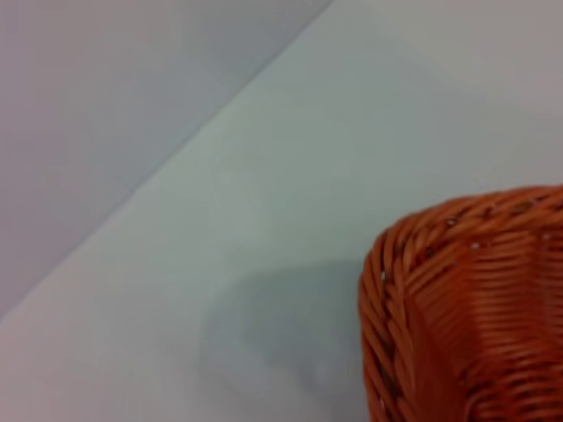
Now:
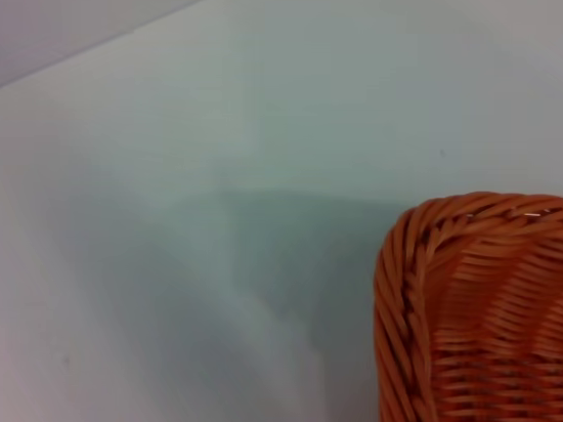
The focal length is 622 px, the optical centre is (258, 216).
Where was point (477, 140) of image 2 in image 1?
[497, 181]
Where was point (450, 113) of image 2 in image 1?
[460, 163]
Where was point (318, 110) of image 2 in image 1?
[327, 207]
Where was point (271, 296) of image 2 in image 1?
[335, 414]
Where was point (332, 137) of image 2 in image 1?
[348, 229]
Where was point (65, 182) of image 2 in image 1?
[108, 362]
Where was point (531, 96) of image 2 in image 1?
[538, 117]
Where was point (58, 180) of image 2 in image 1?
[102, 362]
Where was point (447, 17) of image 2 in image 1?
[426, 74]
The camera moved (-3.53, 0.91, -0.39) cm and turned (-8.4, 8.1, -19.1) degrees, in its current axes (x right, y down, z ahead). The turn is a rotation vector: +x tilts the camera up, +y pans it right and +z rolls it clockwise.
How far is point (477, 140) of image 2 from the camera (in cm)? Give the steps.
Match in image 1: (497, 181)
Lens distortion: small
Without the rotation = (497, 181) rotated by (8.4, -8.1, 19.1) degrees = (417, 157)
Disparity in x = 417 - 477 = -60 px
Pixels from centre = 417 - 258 = 159 px
Depth = (focal length * move right - pixels from centre * move ahead) / disparity = (622 * (-3.53) - 159 * (-0.39)) / (-60) = (-2195.66 - (-62.01)) / (-60) = -2133.65 / (-60) = 35.6 cm
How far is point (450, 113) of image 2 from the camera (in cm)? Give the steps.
Match in image 1: (460, 163)
Lens distortion: small
Without the rotation = (460, 163) rotated by (8.4, -8.1, 19.1) degrees = (391, 129)
Disparity in x = 391 - 450 = -59 px
Pixels from centre = 391 - 258 = 133 px
Depth = (focal length * move right - pixels from centre * move ahead) / disparity = (622 * (-3.53) - 133 * (-0.39)) / (-59) = (-2195.66 - (-51.87)) / (-59) = -2143.79 / (-59) = 36.3 cm
